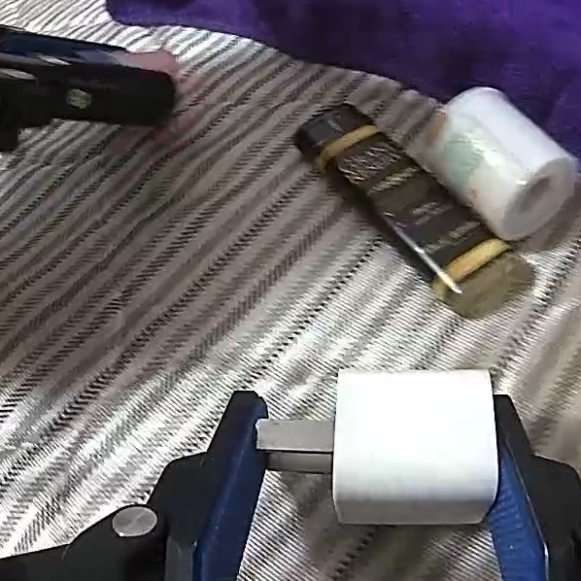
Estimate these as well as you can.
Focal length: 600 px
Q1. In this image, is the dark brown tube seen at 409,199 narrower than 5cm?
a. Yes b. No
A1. a

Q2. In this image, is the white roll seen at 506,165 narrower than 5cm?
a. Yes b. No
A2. a

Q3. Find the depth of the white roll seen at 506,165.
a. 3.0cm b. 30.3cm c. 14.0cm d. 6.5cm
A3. c

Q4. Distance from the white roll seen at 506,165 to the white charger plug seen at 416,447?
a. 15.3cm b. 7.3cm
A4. b

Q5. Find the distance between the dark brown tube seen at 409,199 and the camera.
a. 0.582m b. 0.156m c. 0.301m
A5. b

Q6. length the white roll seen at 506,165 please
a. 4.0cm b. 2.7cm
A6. a

